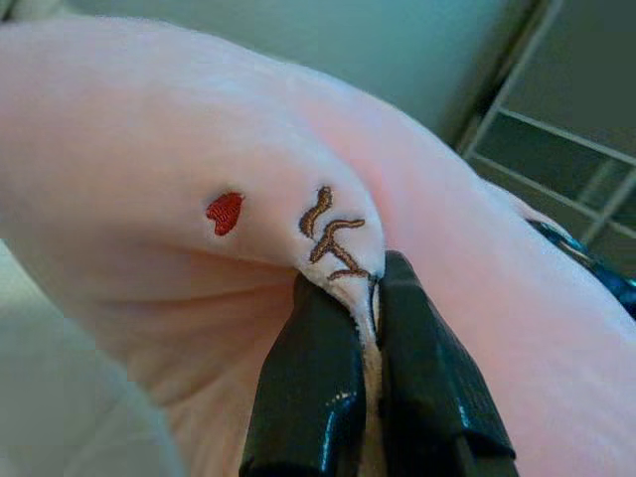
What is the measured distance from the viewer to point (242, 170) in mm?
81

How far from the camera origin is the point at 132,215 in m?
0.089

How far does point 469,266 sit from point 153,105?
0.324ft

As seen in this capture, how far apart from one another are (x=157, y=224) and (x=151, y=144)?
0.017 metres

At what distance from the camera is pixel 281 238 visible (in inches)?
2.95

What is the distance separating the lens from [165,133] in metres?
0.088

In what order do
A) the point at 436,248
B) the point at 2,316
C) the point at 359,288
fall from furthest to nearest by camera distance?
the point at 2,316 > the point at 436,248 > the point at 359,288

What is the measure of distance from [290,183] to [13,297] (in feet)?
1.157

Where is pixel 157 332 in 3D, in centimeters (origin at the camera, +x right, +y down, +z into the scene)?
(-4.6, 2.6, 11.4)

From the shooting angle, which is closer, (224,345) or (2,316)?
(224,345)

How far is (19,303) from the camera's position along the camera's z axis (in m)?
0.324

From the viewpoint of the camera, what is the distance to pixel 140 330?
117 mm

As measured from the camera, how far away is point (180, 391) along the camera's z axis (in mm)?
122

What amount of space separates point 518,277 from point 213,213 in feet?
0.316

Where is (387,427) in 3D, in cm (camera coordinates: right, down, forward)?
(1.0, 2.9, 6.2)

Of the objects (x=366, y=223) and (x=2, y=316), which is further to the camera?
(x=2, y=316)

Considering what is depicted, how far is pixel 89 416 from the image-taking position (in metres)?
0.276

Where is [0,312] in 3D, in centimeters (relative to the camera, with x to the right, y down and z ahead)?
(-24.7, 5.4, 31.0)

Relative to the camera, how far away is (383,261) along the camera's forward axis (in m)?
0.077

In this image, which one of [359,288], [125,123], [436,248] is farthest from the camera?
[436,248]

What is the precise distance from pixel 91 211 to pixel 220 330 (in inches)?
1.66

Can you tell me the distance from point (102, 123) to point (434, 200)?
0.099 metres

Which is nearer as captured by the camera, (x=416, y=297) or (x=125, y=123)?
(x=416, y=297)
